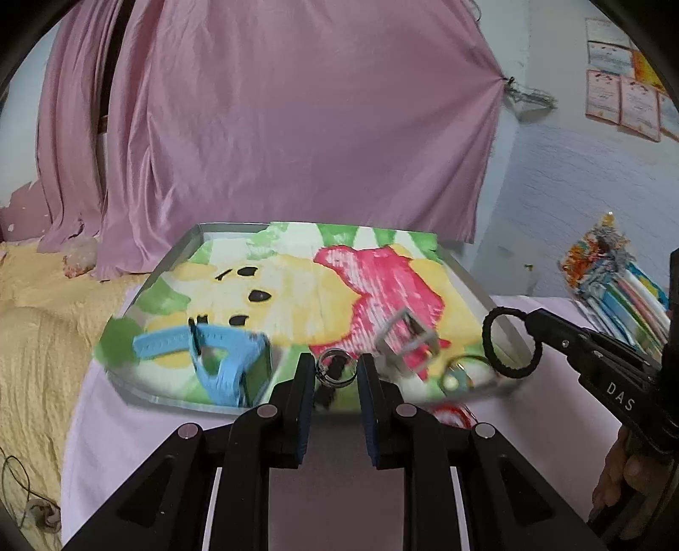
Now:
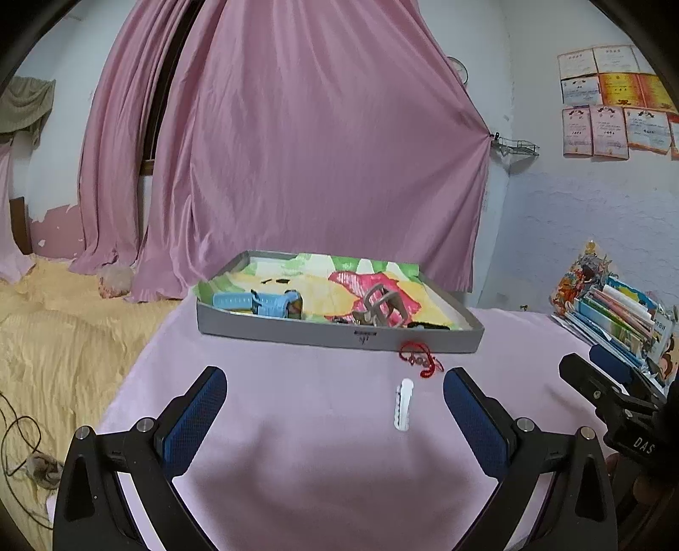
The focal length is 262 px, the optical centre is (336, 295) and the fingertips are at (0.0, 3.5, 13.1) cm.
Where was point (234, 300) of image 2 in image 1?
[166, 341]
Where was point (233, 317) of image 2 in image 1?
[152, 399]
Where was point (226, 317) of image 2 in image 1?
[147, 398]
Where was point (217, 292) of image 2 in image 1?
[143, 325]
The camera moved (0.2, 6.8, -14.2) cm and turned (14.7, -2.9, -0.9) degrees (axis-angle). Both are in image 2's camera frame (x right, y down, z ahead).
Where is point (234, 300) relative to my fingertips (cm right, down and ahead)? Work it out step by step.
In image 1: (166, 341)
Lens distortion: noticeable, but triangulation still works here
Corrected for the turn = (166, 341) rotated by (-14.7, 2.9, 0.9) degrees = (170, 410)
Shift in y = 410 − 300 = 110 px
Pixels from centre = 410 − 295 = 115 px
Depth = (focal length × move down − pixels from centre × move ahead) ÷ shift = (262 × 6.8 − 115 × (-14.2)) ÷ 110 = (1781.6 − (-1633)) ÷ 110 = 3414.6 ÷ 110 = 31.0 cm
Right of the camera ≈ -12.7 cm
Down from the camera ≈ 0.6 cm
From the fingertips = (right, down, depth) − fingertips = (-12.7, 0.6, 31.0) − (0.0, 3.5, 13.1) = (-12.7, -2.9, 17.9) cm
Is that point where the fingertips would close? no
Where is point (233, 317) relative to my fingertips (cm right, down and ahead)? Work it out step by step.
In image 1: (152, 399)
Lens distortion: too large to triangulate
Depth by eye ≈ 25.0 cm
Right of the camera ≈ -10.4 cm
Down from the camera ≈ 2.2 cm
From the fingertips = (right, down, depth) − fingertips = (-10.4, 2.2, 25.0) − (0.0, 3.5, 13.1) = (-10.4, -1.3, 11.9) cm
Is that point where the fingertips would close? no
